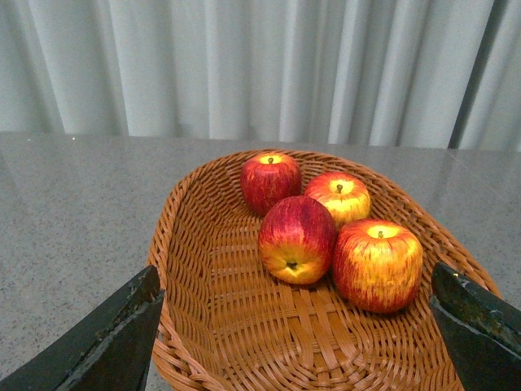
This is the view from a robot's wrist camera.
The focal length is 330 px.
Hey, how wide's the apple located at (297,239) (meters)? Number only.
0.063
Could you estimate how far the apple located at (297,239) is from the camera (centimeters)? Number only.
25.7
